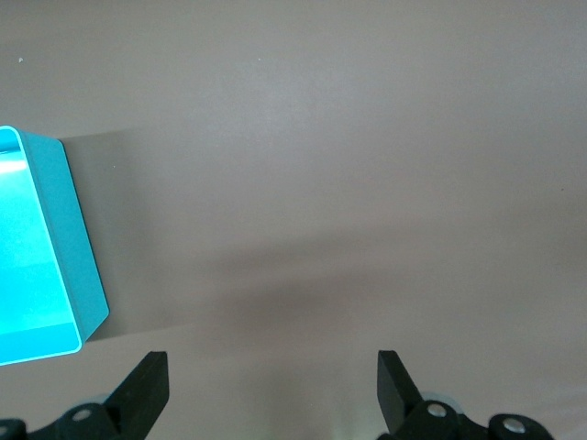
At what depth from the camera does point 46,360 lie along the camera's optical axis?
626mm

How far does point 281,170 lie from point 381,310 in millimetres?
299

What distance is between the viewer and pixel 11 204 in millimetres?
571

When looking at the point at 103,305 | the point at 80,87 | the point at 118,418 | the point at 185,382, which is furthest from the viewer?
the point at 185,382

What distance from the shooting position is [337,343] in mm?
634

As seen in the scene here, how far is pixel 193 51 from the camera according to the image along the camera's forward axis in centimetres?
53.7

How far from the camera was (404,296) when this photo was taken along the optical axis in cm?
62.0

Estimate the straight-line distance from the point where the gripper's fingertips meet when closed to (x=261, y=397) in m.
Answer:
0.55

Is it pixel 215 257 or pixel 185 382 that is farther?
pixel 185 382

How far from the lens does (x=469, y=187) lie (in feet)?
1.92

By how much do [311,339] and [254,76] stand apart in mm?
450

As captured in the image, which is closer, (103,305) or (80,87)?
(80,87)

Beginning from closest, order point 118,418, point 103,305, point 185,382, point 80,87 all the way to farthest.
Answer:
point 118,418
point 80,87
point 103,305
point 185,382

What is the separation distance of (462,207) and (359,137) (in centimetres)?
21.1

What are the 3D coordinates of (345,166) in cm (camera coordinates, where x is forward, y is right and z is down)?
(57.5, 7.9, -9.3)

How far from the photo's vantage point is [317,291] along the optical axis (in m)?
0.61

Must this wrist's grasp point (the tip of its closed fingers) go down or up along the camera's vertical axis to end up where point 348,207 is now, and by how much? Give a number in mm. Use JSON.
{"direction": "up", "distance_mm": 89}

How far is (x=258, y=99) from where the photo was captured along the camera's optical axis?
552 millimetres

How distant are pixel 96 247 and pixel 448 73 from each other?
63.4cm

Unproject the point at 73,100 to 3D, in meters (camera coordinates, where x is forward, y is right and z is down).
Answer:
(0.545, -0.344, -0.191)

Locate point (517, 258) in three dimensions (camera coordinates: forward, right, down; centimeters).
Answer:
(61.2, 38.4, 6.1)

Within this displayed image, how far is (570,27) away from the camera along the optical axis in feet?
1.78

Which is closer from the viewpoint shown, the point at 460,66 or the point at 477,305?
the point at 460,66

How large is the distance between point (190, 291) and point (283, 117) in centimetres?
33.0

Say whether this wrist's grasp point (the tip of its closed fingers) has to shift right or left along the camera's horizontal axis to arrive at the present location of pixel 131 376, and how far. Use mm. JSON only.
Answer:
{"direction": "left", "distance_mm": 49}

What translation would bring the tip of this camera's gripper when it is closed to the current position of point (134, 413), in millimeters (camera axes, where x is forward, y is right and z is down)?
(-44, -45, 2)

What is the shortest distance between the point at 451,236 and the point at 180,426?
602 mm
